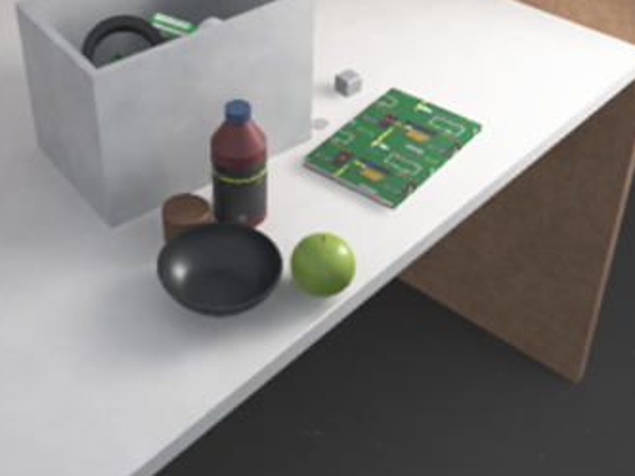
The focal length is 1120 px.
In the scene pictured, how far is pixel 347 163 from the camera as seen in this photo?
1414mm

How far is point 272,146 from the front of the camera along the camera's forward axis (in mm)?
1426

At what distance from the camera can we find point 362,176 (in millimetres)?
1395

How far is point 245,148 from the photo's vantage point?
4.133 ft

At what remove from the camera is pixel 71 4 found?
133.5 centimetres

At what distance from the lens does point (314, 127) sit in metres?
1.484

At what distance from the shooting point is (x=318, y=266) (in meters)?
1.213

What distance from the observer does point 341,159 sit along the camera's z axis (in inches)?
55.86
